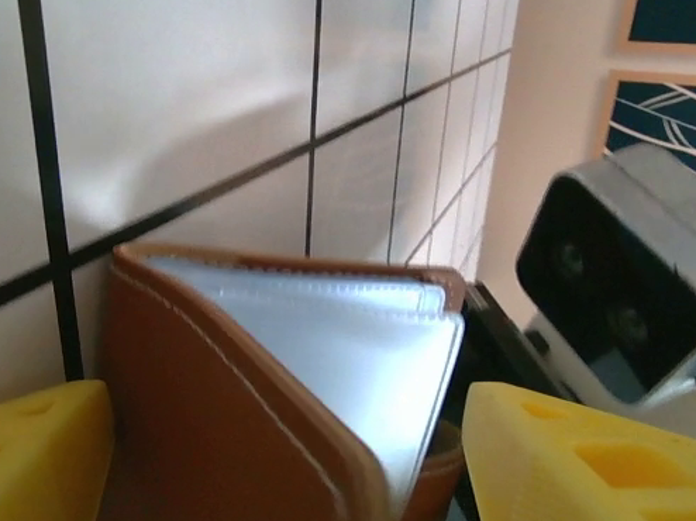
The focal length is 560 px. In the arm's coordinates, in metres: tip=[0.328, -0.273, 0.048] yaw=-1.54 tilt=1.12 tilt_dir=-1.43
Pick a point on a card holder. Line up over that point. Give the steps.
Card holder: pixel (241, 425)
Where the gripper would land: (117, 349)
Gap right in the picture ≈ -0.015 m, after correcting for the viewing angle (in raw pixels, the point is right of the landing spot)
Gap up in the picture ≈ 0.007 m, after correcting for the viewing angle (in raw pixels, the point is below the landing spot)
Picture right, in the arm's axes = (cos(yaw), sin(yaw)) = (cos(-1.54), sin(-1.54)) = (0.031, -1.000)
Picture up, in the arm's axes = (-sin(yaw), cos(yaw)) = (1.000, 0.031)
Move = gap right × picture right + gap up × picture up = -0.015 × (0.031, -1.000) + 0.007 × (1.000, 0.031) = (0.007, 0.015) m
Target = tip + move = (0.328, -0.273) + (0.007, 0.015) = (0.335, -0.258) m
Length of the move = √(0.007² + 0.015²) = 0.017 m
Lined up already (within 0.02 m)? 0.017 < 0.02, so yes
